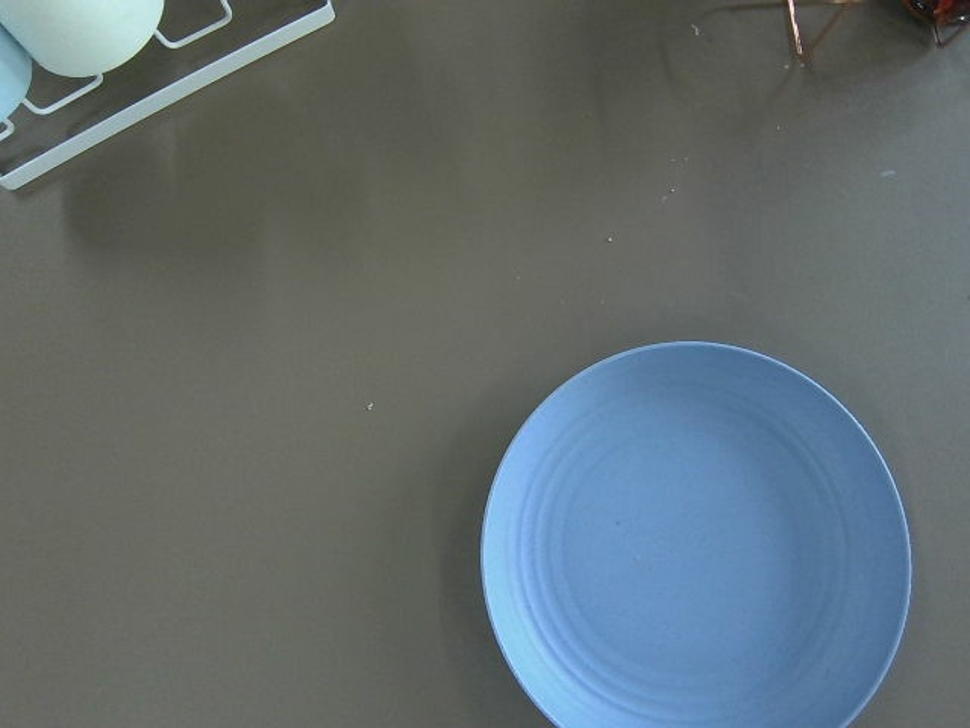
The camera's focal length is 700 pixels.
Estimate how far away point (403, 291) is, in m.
0.42
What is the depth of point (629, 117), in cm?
43.5
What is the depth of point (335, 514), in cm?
39.9
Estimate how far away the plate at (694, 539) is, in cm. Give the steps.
Real size ≈ 22.7 cm
Opposite edges: (482, 535), (907, 535)
Size in the image = 907 - 482 = 425 px
Depth = focal length * real size / size in the image = 700 * 22.7 / 425 = 37.4 cm
